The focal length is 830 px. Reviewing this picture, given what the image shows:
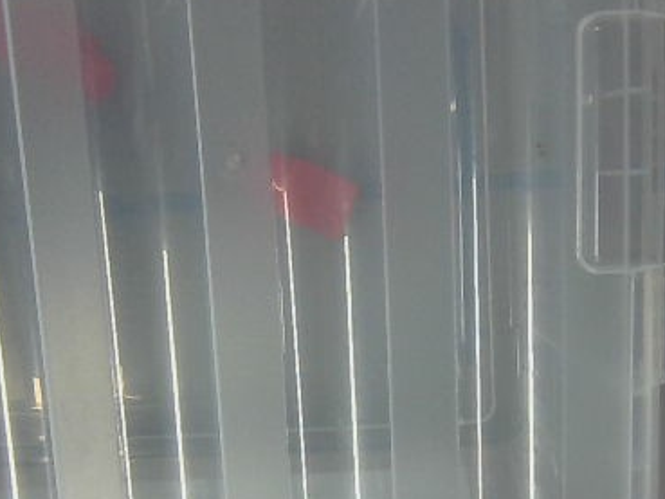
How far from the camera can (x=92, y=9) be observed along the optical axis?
1.068 ft

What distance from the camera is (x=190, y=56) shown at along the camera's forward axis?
32.3 cm

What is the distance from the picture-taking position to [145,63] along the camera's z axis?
326 millimetres

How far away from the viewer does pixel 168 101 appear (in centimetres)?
32.5

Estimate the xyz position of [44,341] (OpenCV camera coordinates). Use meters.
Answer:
(-0.111, 0.036, 0.334)

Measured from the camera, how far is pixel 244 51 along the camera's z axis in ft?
1.05

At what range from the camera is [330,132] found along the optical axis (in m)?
0.32

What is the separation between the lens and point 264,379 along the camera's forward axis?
329mm

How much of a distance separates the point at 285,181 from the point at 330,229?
0.98 inches

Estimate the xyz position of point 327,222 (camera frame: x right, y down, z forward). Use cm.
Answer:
(-0.2, -1.0, 32.4)

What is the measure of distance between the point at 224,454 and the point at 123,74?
0.493 ft

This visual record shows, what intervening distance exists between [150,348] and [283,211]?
0.07 metres

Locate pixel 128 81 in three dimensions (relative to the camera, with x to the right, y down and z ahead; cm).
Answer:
(-7.5, -6.2, 32.6)

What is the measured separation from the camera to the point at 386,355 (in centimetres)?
32.2

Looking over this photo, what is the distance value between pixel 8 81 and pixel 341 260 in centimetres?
13.9

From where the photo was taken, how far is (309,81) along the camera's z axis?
31.9 cm
